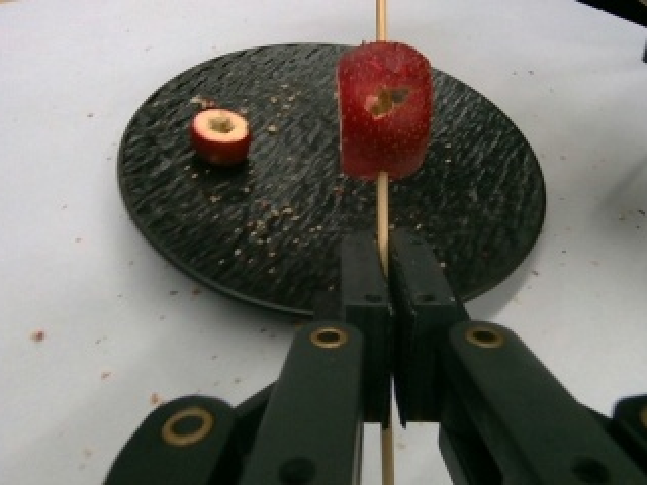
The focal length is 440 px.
Input: Point to the plate. Answer skip if you can't see it.
Output: column 474, row 215
